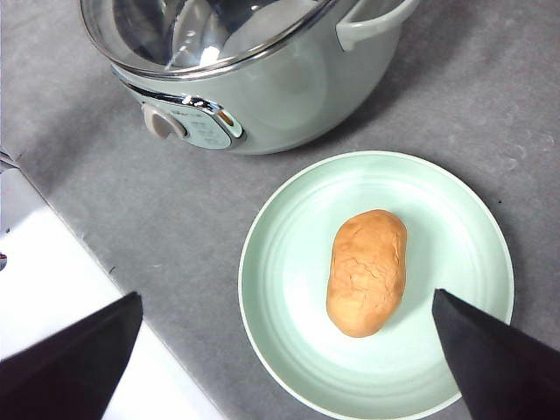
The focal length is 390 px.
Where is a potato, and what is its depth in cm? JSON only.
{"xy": [368, 271], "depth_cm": 26.1}
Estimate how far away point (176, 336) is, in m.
0.353
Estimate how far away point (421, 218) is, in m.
0.311
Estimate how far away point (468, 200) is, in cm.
29.1
